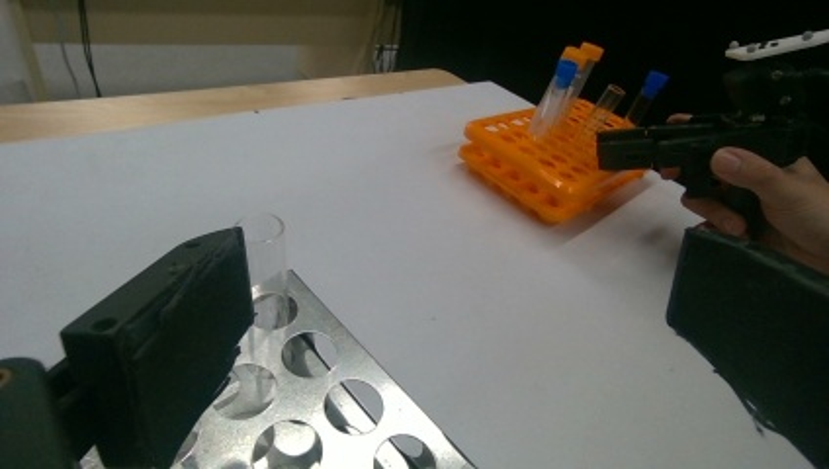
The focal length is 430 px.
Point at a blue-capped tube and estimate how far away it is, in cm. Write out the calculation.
Location: (550, 106)
Edges: (537, 137), (572, 61)
Span in pixels = sqrt((572 - 537)**2 + (137 - 61)**2) = 84 px
Actual span ~ 7.3 cm
Distance from the camera = focal length * actual span / span in pixels = 430 * 7.3 / 84 = 37.4 cm
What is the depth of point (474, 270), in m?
0.311
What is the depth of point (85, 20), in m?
1.166
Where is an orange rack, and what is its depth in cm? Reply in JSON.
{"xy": [542, 170], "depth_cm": 35.4}
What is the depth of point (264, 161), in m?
0.356
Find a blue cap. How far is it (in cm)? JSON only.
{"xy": [657, 79], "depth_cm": 37.1}
